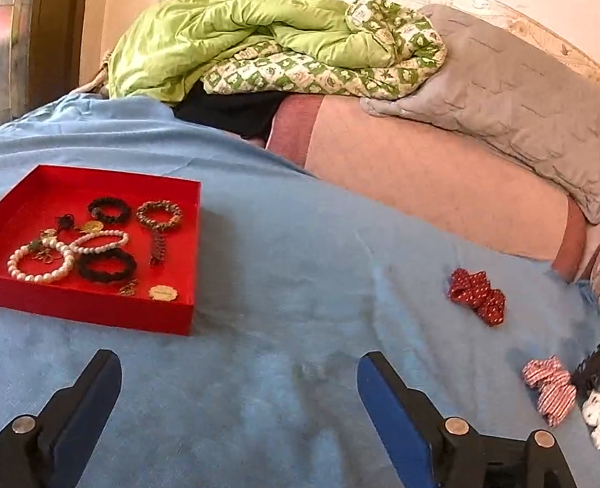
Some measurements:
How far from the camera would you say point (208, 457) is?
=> About 176 millimetres.
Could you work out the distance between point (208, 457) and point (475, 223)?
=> About 674 millimetres.
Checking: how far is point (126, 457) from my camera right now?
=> About 157 millimetres.
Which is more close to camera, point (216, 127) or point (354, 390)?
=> Point (354, 390).
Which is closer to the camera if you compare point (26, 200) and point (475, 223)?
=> Point (26, 200).
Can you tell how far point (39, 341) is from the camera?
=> About 198 millimetres.
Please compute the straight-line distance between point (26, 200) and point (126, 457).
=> About 353 millimetres.
